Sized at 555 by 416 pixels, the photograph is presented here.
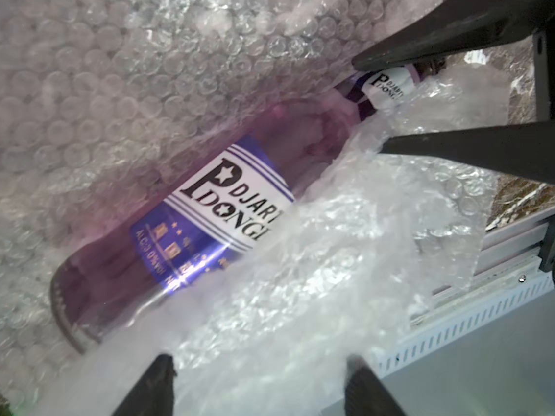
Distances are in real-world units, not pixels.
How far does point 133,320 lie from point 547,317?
0.540 m

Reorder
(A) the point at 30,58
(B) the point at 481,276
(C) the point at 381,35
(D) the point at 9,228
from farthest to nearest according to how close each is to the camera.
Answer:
(B) the point at 481,276
(C) the point at 381,35
(D) the point at 9,228
(A) the point at 30,58

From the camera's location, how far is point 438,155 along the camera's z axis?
5.19 inches

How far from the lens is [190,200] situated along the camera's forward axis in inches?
5.42

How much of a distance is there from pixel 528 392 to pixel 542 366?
57 mm

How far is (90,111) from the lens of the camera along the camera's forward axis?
0.140 meters

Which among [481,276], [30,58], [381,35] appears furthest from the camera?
[481,276]

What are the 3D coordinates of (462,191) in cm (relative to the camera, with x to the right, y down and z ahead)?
(8.4, -0.8, 15.5)

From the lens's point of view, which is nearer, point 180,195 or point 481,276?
point 180,195

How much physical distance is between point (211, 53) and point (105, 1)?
4.7cm

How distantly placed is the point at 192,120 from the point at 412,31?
10.4 cm

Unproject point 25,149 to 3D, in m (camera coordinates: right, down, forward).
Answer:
(-0.111, -0.024, 0.136)

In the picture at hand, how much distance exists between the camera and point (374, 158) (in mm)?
144

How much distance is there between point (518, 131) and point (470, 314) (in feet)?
1.044

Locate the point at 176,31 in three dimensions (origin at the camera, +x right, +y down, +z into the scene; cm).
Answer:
(-4.6, -7.4, 14.1)

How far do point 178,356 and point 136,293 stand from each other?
0.098 ft

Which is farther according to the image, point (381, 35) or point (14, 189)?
point (381, 35)

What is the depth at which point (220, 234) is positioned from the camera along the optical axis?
0.447 ft

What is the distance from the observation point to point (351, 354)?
15.8 centimetres

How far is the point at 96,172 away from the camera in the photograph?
15.3 cm

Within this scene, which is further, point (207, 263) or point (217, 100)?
point (217, 100)

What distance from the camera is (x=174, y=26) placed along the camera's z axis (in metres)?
0.139

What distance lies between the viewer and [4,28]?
11.6 cm
